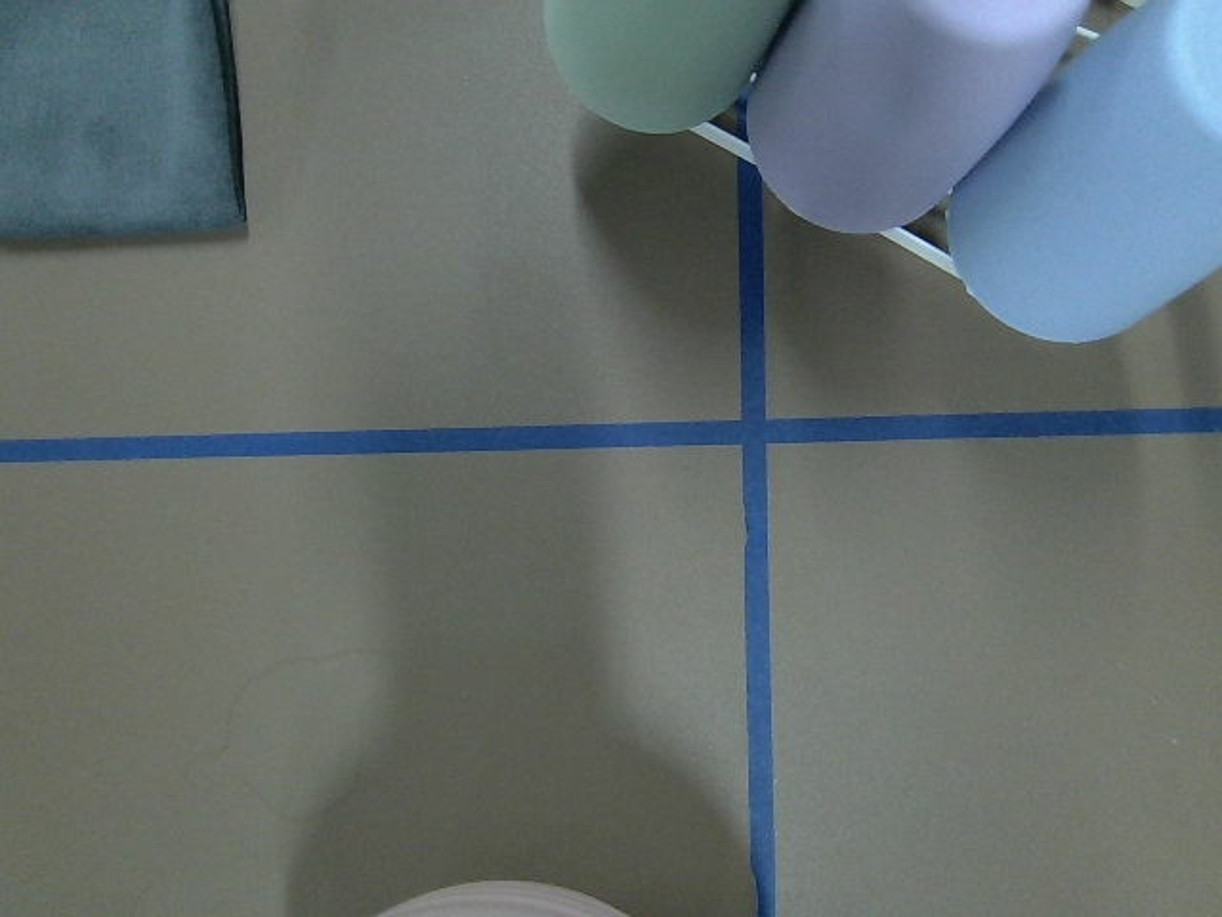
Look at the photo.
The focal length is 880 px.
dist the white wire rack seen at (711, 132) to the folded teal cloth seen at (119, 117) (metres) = 0.25
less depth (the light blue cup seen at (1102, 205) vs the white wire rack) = light blue cup
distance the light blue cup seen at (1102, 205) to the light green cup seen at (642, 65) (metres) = 0.14
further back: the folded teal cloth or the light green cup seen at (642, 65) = folded teal cloth
